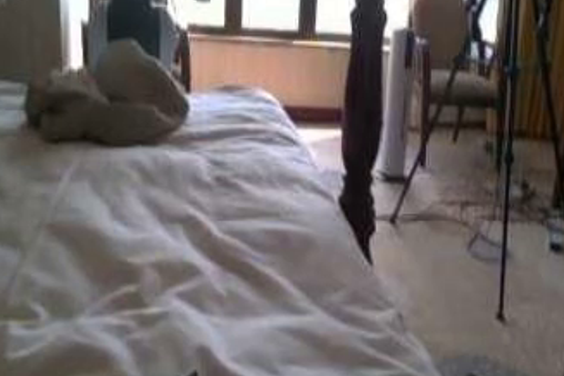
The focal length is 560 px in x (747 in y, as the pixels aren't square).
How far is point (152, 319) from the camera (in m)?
0.546
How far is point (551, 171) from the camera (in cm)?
382.8
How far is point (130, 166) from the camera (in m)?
0.939
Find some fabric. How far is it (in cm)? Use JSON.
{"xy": [123, 106], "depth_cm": 112.3}
